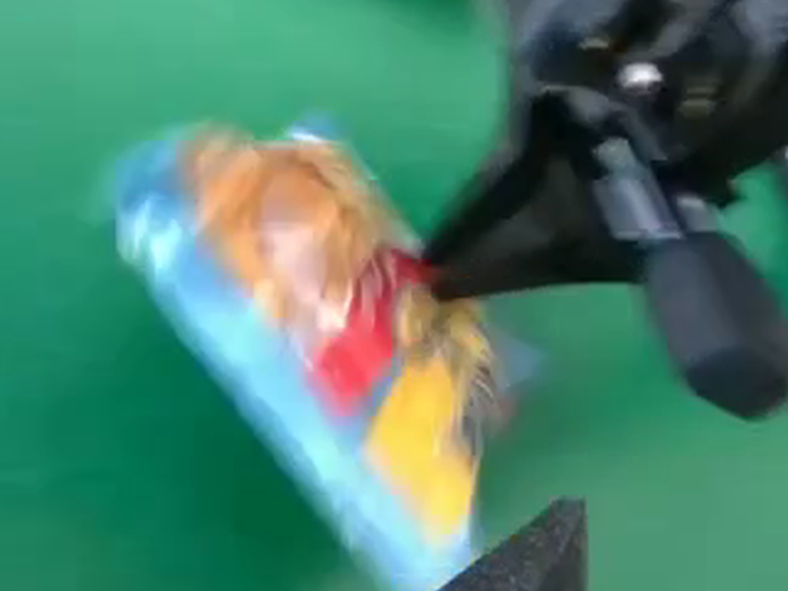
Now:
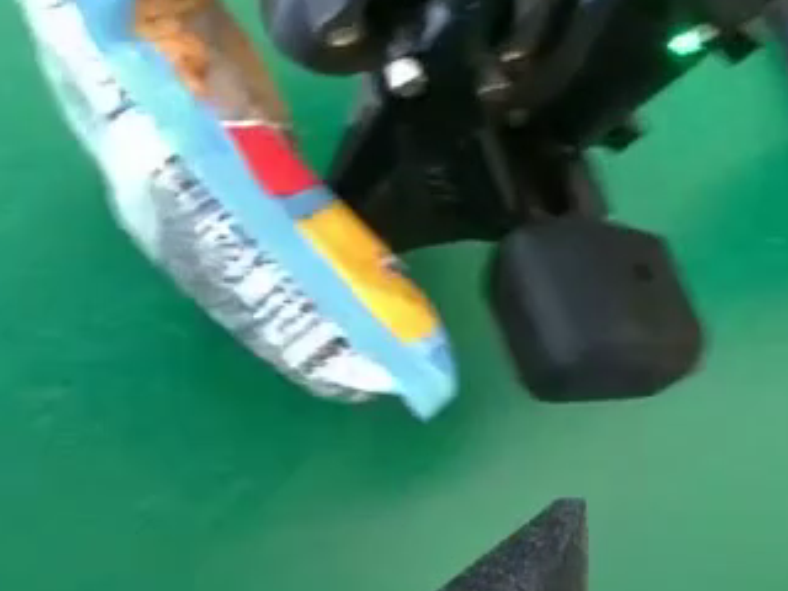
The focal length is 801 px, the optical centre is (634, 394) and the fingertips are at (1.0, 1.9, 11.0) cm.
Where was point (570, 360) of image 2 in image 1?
[705, 362]
